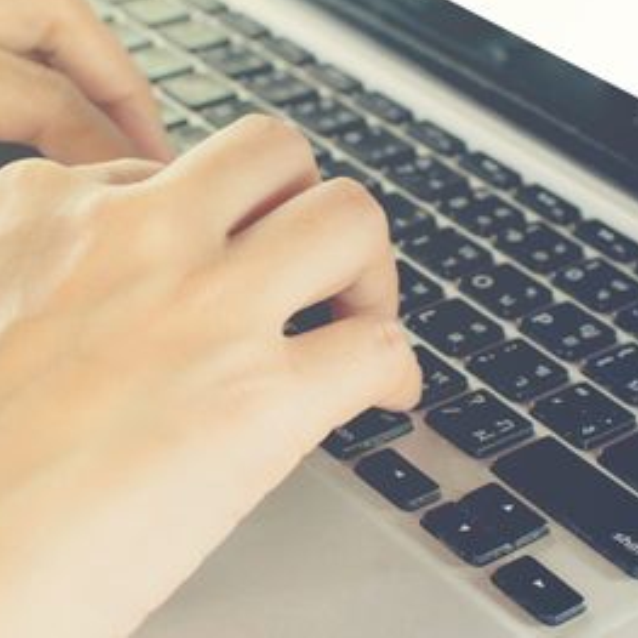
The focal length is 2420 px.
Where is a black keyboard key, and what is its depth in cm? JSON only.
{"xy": [595, 508], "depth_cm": 41.0}
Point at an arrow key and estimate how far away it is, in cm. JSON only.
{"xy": [539, 590], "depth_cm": 39.4}
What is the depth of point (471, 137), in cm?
52.5
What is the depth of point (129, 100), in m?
0.488
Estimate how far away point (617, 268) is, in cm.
47.4
